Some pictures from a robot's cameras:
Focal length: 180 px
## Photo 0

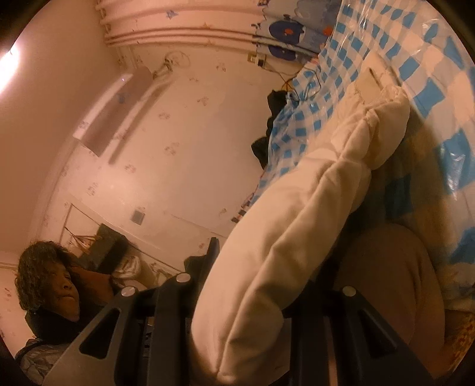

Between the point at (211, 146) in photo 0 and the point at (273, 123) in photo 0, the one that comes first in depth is the point at (273, 123) in photo 0.
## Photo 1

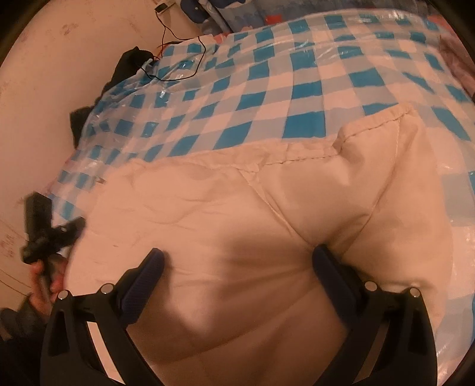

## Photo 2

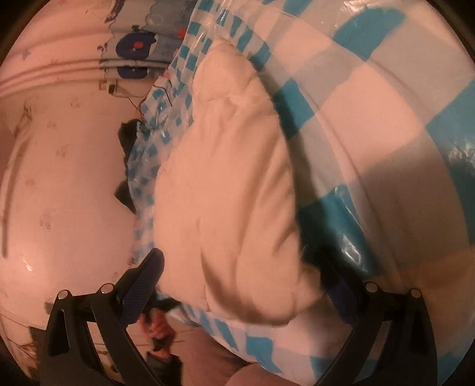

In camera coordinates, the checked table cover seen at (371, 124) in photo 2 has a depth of 0.073 metres.
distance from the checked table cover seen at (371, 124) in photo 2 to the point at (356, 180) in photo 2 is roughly 0.032 metres
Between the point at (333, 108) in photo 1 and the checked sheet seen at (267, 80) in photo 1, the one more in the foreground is the point at (333, 108) in photo 1.
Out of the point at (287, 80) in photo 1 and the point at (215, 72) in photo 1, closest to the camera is the point at (287, 80) in photo 1.
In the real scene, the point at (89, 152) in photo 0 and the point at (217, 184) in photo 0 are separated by 1.229 metres, point to point.
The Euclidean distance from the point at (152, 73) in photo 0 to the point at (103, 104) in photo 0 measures 0.672 metres.
